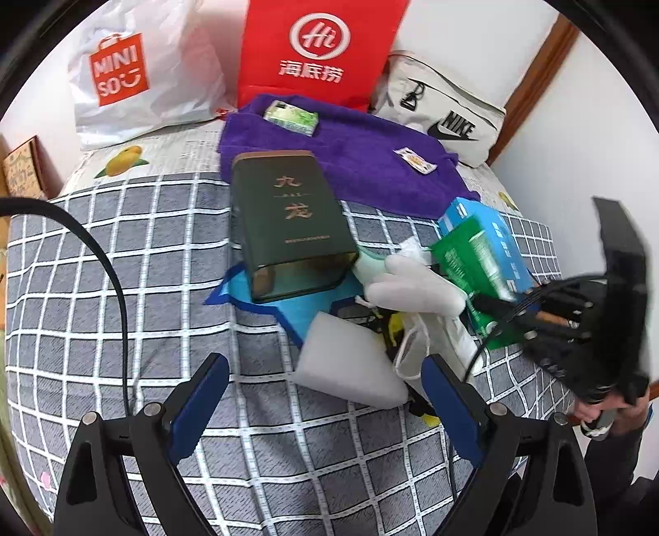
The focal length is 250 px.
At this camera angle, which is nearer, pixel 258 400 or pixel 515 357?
pixel 258 400

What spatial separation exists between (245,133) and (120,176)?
0.569 ft

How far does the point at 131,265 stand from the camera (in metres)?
0.181

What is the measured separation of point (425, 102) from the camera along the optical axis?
0.347 metres

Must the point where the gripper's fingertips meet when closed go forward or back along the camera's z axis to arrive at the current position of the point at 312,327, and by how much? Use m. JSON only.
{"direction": "forward", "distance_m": 0.045}

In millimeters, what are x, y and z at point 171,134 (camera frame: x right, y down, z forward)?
(-229, -226, 275)

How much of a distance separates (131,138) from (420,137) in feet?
1.624

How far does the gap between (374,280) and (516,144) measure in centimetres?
78.0

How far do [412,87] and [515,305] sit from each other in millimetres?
415

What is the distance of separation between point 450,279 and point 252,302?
0.577 ft

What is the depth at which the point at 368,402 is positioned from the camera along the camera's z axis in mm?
163

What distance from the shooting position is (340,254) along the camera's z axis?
0.565 feet

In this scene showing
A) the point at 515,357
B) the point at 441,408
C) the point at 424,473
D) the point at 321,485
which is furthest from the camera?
the point at 515,357

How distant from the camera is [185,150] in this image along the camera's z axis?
26.5 centimetres

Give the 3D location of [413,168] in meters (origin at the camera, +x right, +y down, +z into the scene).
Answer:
(0.142, -0.190, 0.358)

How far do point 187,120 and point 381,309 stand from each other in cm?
36.8

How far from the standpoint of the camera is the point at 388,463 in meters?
0.165

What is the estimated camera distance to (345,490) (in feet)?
0.478

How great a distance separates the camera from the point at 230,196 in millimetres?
235

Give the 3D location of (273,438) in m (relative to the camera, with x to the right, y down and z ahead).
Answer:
(-0.036, 0.107, 0.153)

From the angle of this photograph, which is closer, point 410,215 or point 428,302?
point 428,302

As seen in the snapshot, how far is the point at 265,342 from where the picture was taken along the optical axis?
7.46 inches

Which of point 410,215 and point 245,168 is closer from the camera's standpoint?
point 245,168

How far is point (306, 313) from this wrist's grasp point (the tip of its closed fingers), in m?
0.083

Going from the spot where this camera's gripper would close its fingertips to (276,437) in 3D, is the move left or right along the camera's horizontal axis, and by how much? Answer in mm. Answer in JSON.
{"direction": "left", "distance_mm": 34}

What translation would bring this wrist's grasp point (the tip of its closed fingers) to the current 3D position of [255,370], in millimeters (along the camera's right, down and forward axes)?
(-52, 28, 45)

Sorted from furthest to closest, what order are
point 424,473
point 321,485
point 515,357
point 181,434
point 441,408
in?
point 515,357 > point 424,473 > point 321,485 > point 441,408 > point 181,434
